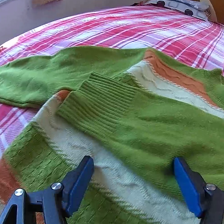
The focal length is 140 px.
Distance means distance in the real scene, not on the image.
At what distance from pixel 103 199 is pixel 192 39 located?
479 mm

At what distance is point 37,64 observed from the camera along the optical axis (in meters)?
0.233

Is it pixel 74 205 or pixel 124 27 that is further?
pixel 124 27

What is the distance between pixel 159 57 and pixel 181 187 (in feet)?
0.666

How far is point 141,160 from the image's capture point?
10.6 centimetres

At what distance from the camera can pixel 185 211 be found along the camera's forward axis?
77 millimetres

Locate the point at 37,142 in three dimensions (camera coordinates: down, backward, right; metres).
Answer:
(0.029, -0.126, -0.077)

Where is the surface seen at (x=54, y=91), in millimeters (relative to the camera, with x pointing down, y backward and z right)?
(-25, -157, -70)

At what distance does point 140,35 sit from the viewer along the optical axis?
1.035 feet

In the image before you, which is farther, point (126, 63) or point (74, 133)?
point (126, 63)

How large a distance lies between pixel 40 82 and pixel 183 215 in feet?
0.735

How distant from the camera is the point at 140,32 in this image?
334 mm

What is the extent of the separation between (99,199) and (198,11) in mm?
1444

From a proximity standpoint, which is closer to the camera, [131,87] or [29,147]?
[29,147]

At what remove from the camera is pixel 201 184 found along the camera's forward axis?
6.3 cm

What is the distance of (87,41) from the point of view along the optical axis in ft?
0.997

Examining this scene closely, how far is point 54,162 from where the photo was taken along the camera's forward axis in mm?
114
